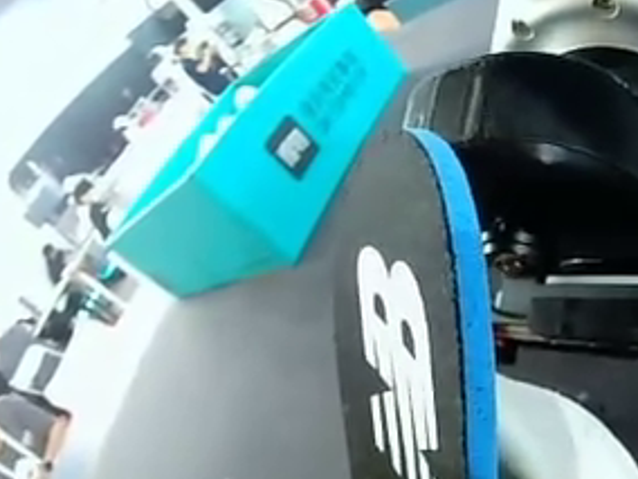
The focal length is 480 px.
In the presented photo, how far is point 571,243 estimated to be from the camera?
10.8cm

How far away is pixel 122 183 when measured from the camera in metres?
1.386

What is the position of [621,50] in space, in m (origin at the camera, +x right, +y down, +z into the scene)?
(0.092, -0.068, 0.125)

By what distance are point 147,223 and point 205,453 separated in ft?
0.862

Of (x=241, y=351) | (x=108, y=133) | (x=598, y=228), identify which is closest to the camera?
(x=598, y=228)

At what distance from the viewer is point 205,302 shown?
0.592 m

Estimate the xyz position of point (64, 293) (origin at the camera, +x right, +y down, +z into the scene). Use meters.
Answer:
(-2.577, 0.397, 4.259)

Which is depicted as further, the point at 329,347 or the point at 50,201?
the point at 50,201

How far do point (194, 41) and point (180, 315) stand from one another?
19.646 ft

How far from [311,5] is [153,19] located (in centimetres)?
592.1

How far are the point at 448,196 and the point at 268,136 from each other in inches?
16.65

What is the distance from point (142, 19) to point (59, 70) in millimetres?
1280

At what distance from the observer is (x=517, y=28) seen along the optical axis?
0.153 metres

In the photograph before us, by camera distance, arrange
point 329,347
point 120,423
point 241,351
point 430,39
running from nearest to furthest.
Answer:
point 329,347
point 241,351
point 120,423
point 430,39

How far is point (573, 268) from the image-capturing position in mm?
125

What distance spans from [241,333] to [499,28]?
0.377 meters

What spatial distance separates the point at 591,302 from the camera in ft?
0.390

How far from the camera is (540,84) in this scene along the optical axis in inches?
3.42

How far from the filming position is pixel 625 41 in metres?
0.124

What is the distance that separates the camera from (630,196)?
0.280 ft

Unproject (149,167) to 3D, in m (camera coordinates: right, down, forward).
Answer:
(-0.548, -0.243, 1.453)

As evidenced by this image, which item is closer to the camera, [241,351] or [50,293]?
[241,351]

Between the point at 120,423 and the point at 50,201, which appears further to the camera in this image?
the point at 50,201
